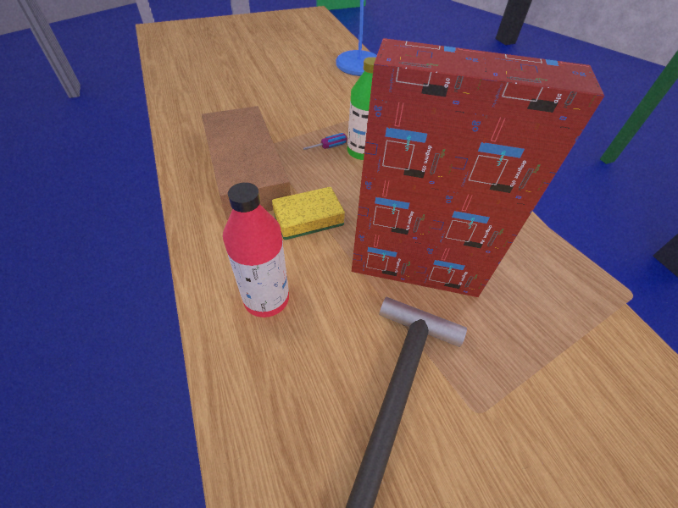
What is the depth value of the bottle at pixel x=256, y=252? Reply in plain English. I'd say 0.387 m.
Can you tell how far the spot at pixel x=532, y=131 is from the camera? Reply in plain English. Its depth is about 0.324 m.
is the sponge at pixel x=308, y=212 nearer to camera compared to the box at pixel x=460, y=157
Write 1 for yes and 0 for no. 0
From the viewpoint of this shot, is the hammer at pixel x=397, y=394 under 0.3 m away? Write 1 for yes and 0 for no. 0
